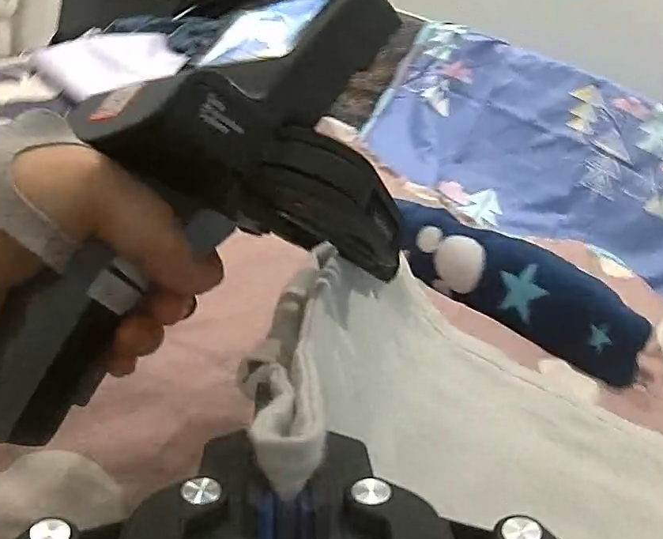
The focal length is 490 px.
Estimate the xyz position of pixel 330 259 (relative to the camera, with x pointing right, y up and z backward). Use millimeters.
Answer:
(0, 5, -229)

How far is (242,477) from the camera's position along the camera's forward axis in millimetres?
91

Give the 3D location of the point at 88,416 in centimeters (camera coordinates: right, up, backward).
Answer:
(-12.1, -7.5, -21.3)

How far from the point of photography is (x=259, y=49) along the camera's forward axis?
149 mm

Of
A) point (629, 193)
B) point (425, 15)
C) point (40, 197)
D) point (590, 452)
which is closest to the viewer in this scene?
point (40, 197)

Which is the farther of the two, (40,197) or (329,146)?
(329,146)

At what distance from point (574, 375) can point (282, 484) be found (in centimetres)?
36.5

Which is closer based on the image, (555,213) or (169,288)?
(169,288)

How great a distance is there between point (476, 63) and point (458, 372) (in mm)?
988

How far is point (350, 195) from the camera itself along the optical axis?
14.8 cm

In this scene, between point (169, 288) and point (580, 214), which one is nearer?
point (169, 288)

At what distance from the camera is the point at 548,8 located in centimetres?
105.5

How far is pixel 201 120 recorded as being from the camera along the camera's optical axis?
0.391 feet

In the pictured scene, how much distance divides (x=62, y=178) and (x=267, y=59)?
7.2 centimetres

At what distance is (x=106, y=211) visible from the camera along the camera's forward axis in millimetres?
124

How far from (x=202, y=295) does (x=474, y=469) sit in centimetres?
21.9

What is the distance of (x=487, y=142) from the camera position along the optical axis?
1.043 metres

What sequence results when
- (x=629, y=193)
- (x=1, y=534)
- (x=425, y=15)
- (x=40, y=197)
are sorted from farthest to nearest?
(x=425, y=15) → (x=629, y=193) → (x=1, y=534) → (x=40, y=197)

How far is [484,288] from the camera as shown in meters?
0.479

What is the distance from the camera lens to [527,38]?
1101 millimetres

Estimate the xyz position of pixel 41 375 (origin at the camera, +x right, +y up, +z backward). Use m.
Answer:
(-0.084, -0.032, -0.121)

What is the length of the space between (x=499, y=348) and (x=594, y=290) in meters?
0.133

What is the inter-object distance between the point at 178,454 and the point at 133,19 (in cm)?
117.1
